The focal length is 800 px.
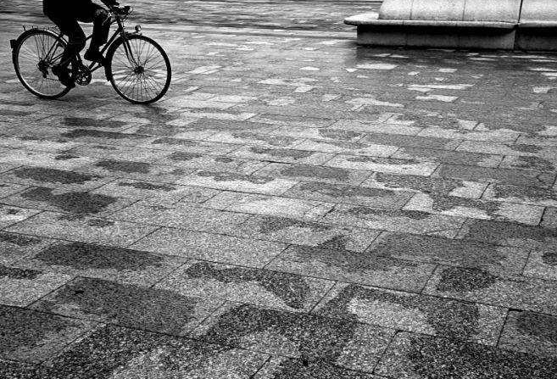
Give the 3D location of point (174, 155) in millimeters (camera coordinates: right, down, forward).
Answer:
(-916, -298, 6983)

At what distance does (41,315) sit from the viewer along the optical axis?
401cm

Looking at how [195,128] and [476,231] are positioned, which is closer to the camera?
[476,231]

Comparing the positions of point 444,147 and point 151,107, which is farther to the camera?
point 151,107

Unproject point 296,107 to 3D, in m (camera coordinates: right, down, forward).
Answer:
(0.20, -0.92, 8.94)

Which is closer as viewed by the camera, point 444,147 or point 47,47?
point 444,147

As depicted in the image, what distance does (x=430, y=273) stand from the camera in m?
4.48

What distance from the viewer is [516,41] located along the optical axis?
12753 millimetres

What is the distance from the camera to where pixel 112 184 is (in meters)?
6.17

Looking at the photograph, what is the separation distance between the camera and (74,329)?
3.86m

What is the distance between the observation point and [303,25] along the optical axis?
17067 mm

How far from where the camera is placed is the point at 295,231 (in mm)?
5152

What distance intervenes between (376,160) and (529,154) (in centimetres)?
136

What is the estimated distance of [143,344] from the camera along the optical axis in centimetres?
371

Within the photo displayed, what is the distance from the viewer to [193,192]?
235 inches

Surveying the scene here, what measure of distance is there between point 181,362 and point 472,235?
230 centimetres

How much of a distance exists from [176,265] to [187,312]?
62 cm

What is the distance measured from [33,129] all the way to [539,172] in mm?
4847

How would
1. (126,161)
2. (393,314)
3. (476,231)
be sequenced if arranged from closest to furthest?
(393,314), (476,231), (126,161)

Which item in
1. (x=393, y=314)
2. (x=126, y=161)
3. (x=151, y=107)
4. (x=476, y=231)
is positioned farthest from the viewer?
(x=151, y=107)

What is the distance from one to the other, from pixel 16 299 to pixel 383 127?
15.2ft

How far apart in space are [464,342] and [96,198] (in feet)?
10.3

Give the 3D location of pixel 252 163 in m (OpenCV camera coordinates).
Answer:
(-0.22, -0.22, 6.72)
